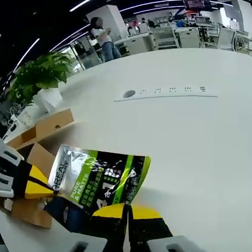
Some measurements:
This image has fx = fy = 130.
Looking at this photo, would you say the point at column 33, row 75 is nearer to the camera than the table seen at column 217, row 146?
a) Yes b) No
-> b
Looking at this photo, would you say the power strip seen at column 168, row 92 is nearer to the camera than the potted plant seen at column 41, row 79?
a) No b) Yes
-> b
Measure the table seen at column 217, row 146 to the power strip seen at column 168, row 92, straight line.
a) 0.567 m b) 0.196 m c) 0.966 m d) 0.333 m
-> b
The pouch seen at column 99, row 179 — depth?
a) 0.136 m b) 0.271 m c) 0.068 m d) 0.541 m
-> a
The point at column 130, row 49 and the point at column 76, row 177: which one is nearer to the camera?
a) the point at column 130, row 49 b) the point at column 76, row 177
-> b
